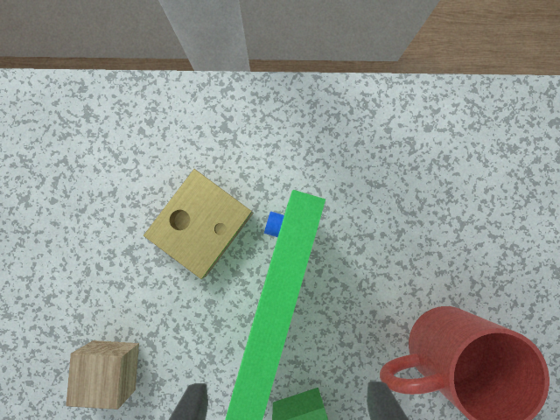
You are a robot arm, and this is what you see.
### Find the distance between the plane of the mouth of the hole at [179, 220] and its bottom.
1.7 centimeters

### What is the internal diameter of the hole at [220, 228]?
1.0 centimeters

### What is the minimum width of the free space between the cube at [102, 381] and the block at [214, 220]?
7.9 centimeters

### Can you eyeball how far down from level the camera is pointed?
87 deg

